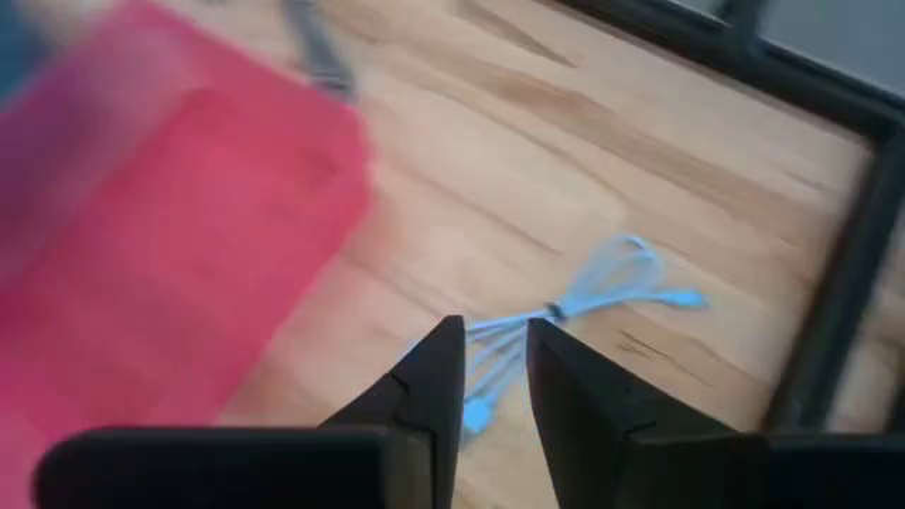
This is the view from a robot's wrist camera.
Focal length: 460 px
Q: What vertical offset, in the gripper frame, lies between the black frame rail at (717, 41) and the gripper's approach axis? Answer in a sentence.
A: That's 0.081 metres up, gripper frame.
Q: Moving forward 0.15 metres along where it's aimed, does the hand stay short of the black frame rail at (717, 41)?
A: Yes.
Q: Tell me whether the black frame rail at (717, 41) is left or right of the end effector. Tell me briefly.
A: My answer: right.
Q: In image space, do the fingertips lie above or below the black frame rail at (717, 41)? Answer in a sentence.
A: In the image, the fingertips are below the black frame rail at (717, 41).
